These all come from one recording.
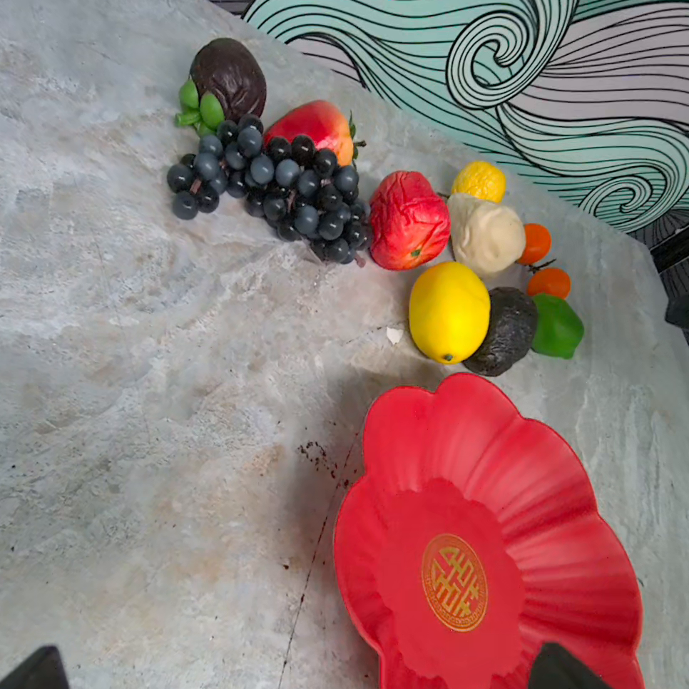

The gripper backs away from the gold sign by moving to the left.
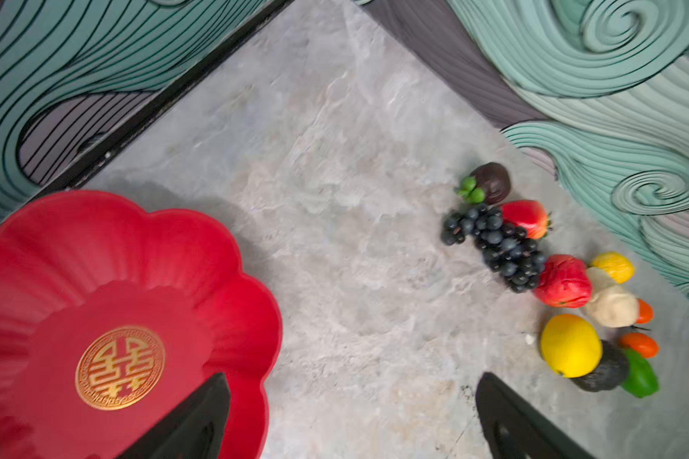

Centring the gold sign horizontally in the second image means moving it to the right.
